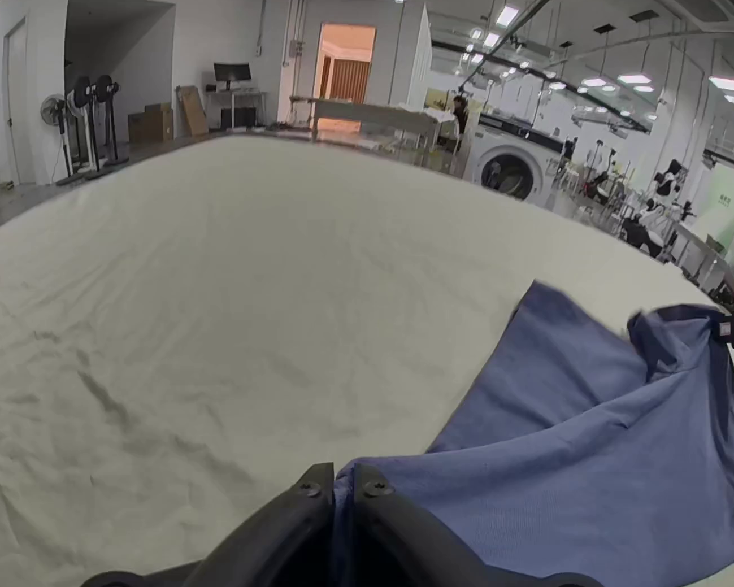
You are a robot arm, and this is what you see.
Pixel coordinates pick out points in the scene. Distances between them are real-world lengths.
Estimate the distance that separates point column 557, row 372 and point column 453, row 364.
110 millimetres

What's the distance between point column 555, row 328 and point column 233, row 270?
349 millimetres

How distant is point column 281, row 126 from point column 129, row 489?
6370 millimetres

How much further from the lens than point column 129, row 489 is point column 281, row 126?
5275 millimetres

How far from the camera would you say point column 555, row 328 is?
316 millimetres

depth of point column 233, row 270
307 millimetres

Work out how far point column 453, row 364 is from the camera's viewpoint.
259 millimetres

